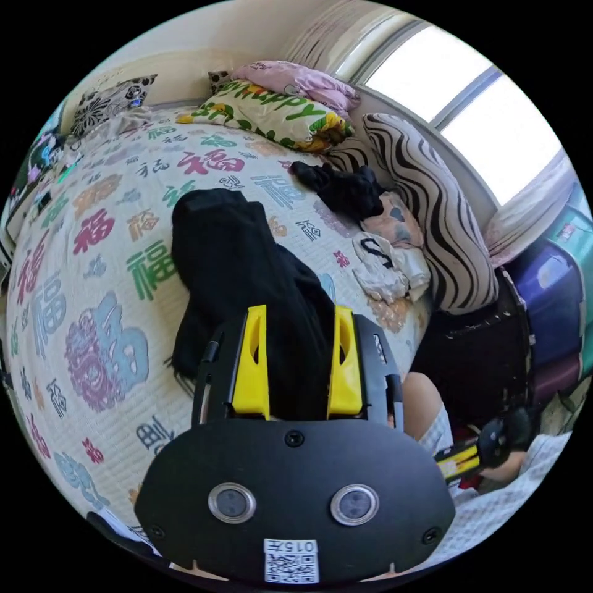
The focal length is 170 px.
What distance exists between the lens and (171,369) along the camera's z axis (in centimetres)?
21.2

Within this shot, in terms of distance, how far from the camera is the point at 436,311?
56.3 cm

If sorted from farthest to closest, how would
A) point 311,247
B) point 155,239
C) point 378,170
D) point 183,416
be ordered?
point 378,170 > point 311,247 > point 155,239 > point 183,416

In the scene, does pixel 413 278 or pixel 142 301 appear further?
pixel 413 278

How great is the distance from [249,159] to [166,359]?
0.70m

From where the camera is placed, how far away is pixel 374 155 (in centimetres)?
69.6

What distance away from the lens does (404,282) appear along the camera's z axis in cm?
50.0

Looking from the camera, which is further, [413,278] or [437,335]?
[437,335]

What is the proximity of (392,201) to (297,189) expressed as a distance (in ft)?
1.24

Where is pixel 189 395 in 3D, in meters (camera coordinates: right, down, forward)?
(-0.165, 0.140, 0.209)

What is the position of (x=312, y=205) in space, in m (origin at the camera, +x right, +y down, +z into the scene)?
(0.045, -0.321, 0.523)

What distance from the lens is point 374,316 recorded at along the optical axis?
1.445ft

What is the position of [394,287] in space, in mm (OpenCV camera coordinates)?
(287, -45, 479)

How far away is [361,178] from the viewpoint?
48.4 cm

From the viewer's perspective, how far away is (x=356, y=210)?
556mm

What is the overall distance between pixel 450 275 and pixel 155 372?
0.83m

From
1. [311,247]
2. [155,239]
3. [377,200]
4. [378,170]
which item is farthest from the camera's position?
[378,170]

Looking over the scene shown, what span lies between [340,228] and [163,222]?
0.50m

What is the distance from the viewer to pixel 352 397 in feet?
0.21

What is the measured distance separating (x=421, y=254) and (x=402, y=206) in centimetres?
21.0

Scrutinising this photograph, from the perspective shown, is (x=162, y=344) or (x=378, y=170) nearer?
(x=162, y=344)

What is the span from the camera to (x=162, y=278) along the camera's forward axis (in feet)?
0.83

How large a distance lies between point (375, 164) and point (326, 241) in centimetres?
70.1
